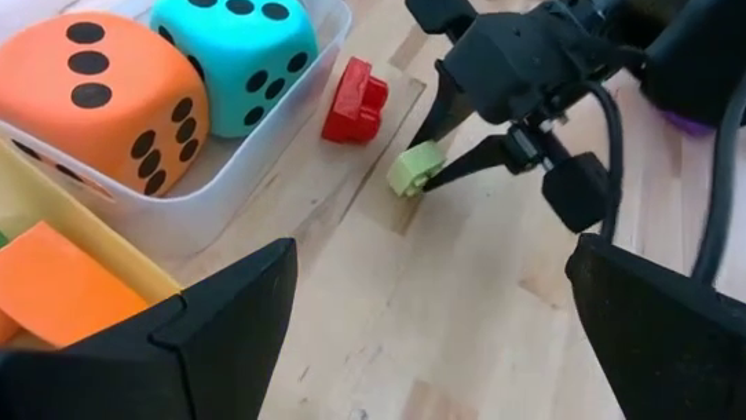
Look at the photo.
Q: lateral offset of the blue block seen at (230, 15) from the end effector's fingertips. In cm, please.
left by 10.7 centimeters
Q: lateral offset of the yellow tray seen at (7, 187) from the end effector's fingertips. In cm, please.
left by 20.1 centimeters
Quick one: fingertip distance to the green block seen at (417, 165) (cm)?
20.7 centimeters
Estimate depth: the yellow tray. In cm, please.
21.8 centimeters
Looking down the gripper's axis, how far ahead of the tips is the blue block seen at (230, 15) (cm)?
18.6 centimeters
